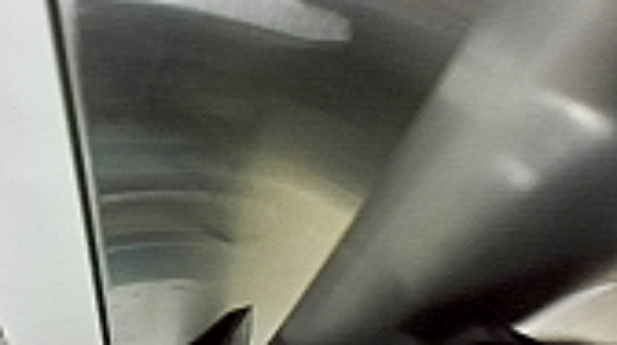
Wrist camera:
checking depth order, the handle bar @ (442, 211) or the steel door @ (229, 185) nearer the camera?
The handle bar.

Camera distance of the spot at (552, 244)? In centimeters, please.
12.7 centimeters.

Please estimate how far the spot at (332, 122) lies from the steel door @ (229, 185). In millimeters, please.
78 millimeters.

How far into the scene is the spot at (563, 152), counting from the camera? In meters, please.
0.118 meters.

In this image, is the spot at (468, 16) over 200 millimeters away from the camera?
No.

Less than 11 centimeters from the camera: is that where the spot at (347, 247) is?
No.

